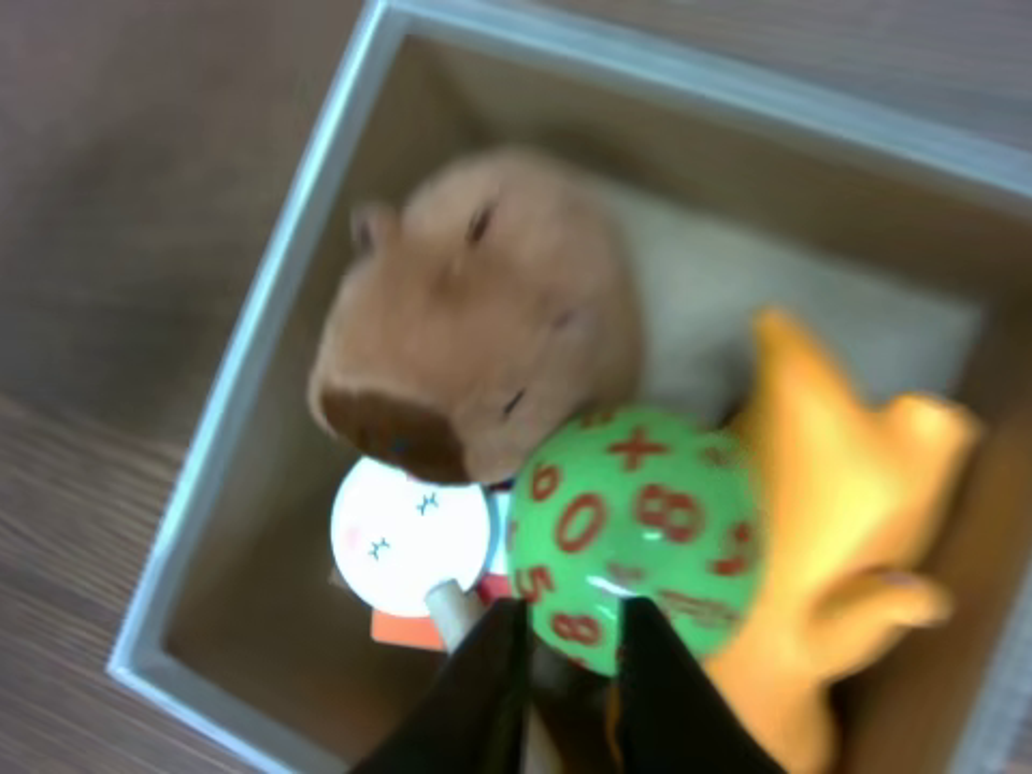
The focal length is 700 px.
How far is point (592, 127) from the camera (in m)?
0.206
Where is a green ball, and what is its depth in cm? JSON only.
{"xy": [637, 525], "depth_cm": 14.5}
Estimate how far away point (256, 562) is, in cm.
20.4
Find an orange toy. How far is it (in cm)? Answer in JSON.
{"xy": [856, 465], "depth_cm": 18.2}
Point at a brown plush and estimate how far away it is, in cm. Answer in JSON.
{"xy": [484, 334], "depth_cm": 15.7}
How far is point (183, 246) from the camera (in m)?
0.295
